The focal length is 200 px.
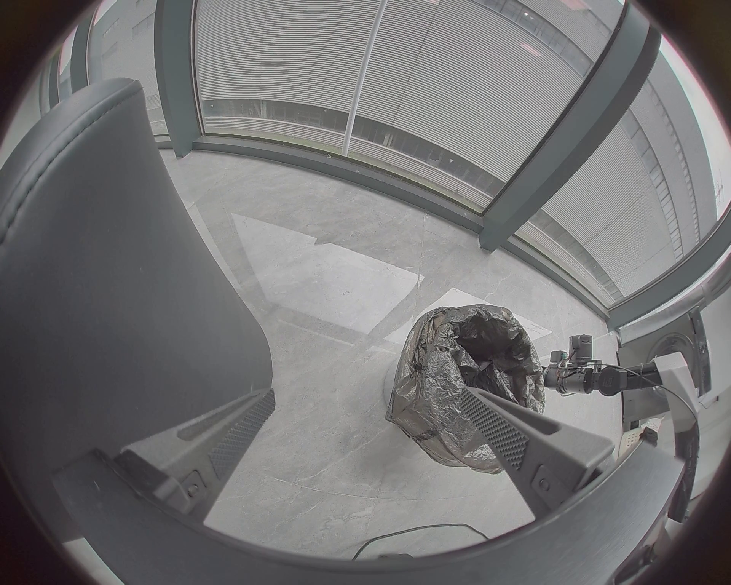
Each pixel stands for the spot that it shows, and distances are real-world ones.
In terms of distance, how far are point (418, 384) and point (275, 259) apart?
435mm

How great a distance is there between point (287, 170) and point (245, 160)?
0.197 metres

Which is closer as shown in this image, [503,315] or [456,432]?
[456,432]

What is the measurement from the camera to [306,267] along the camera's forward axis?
483mm

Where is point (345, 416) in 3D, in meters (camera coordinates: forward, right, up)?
(0.359, -0.041, -0.252)

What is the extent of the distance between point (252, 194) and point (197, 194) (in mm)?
202

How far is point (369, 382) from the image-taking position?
401 millimetres

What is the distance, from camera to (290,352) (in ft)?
1.270

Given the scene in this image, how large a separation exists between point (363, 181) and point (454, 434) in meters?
0.776

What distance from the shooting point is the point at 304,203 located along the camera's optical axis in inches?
23.01

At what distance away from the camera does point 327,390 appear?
37.3cm

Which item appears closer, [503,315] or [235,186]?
[503,315]

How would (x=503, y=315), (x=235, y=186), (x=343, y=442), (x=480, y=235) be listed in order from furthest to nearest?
(x=480, y=235) → (x=235, y=186) → (x=343, y=442) → (x=503, y=315)

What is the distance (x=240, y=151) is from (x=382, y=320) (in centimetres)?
87.0

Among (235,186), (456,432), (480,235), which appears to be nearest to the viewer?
(456,432)

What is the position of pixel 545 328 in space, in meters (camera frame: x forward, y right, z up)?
(0.655, 0.776, -0.156)

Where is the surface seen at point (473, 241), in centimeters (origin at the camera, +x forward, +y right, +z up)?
(73.2, 44.3, 20.8)

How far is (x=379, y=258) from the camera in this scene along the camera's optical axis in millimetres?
556

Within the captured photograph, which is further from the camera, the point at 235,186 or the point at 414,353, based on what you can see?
the point at 235,186

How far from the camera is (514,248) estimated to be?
76.3cm

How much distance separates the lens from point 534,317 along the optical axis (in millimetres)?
657

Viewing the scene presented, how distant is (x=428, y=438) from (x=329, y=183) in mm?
764

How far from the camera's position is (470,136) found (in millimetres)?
499
